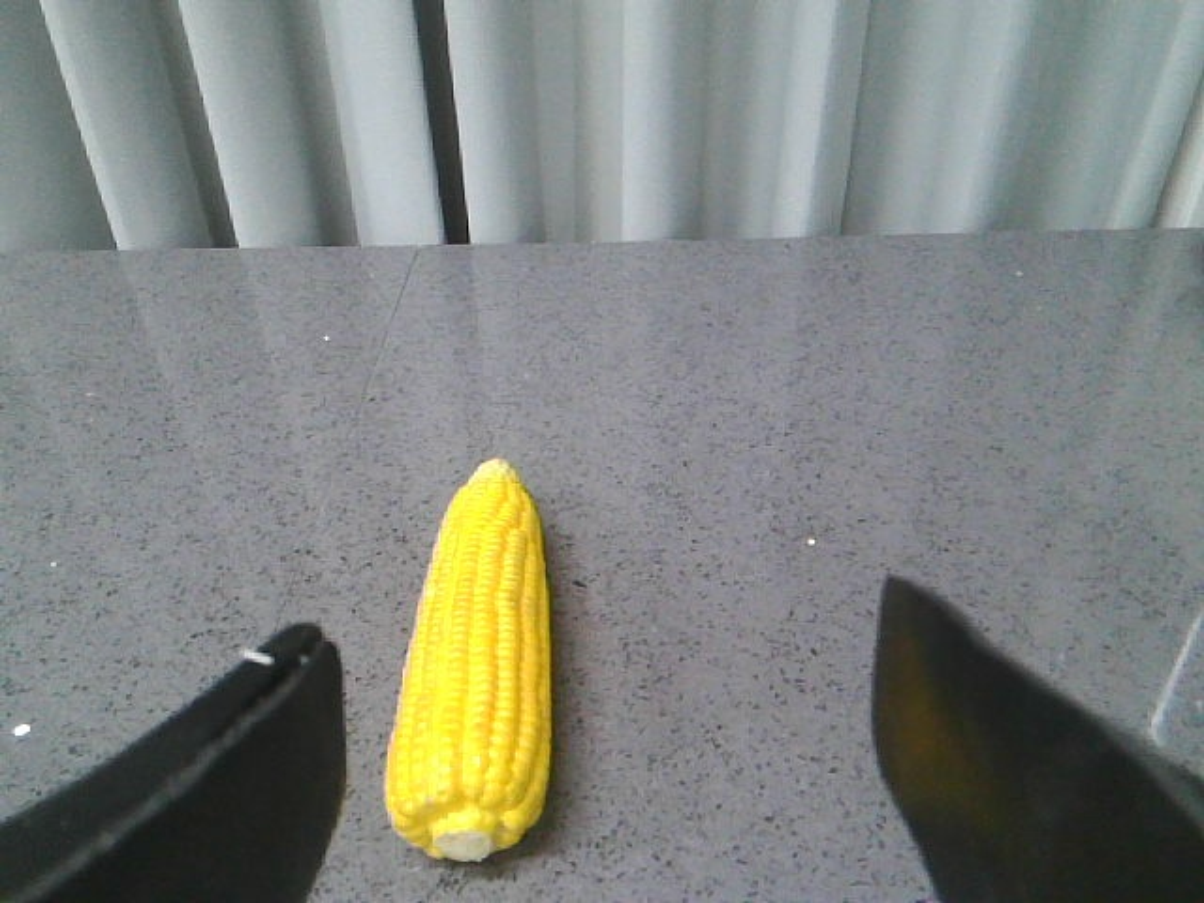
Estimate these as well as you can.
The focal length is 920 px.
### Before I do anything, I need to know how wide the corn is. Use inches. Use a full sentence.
Side to side, the width of the corn is about 1.9 inches.

